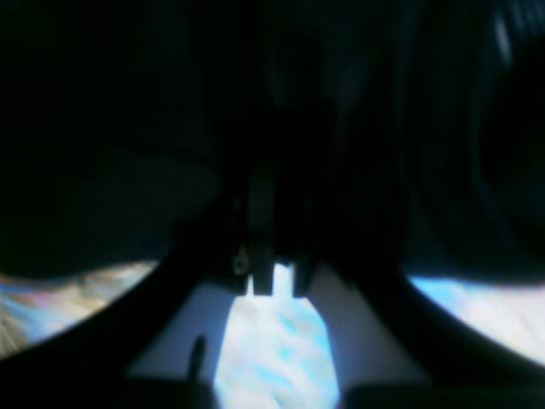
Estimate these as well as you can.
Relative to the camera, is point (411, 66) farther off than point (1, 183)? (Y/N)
N

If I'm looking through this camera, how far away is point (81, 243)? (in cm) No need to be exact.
14 centimetres

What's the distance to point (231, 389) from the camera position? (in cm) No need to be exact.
17 centimetres

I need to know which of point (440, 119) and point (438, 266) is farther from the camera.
point (438, 266)

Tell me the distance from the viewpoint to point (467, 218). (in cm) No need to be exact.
13 centimetres

